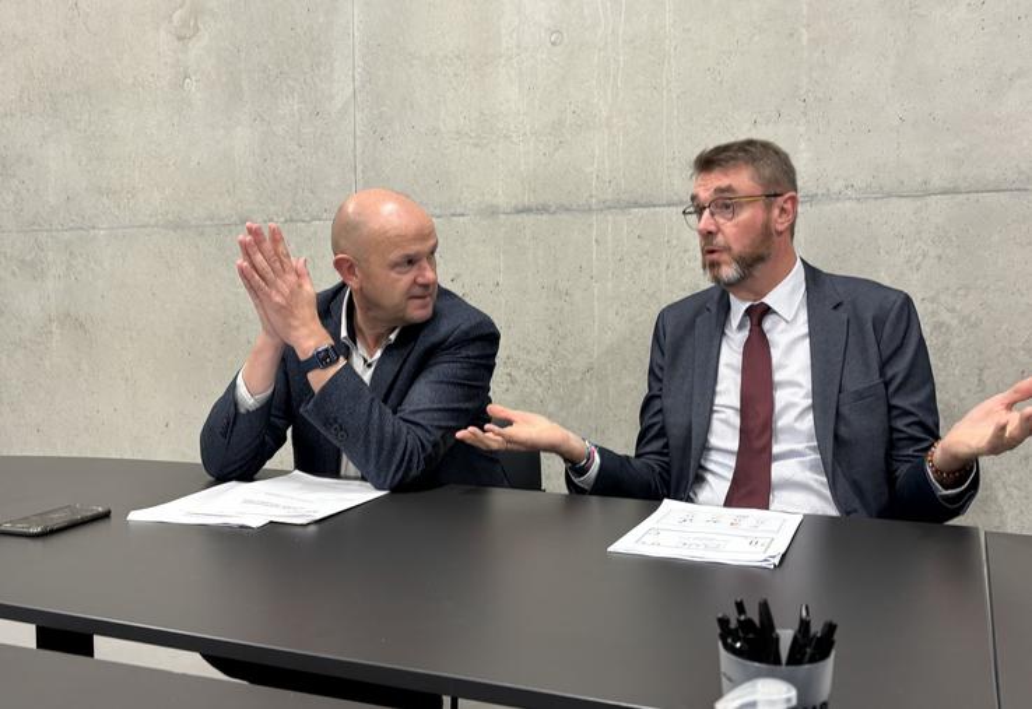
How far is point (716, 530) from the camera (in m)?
1.36
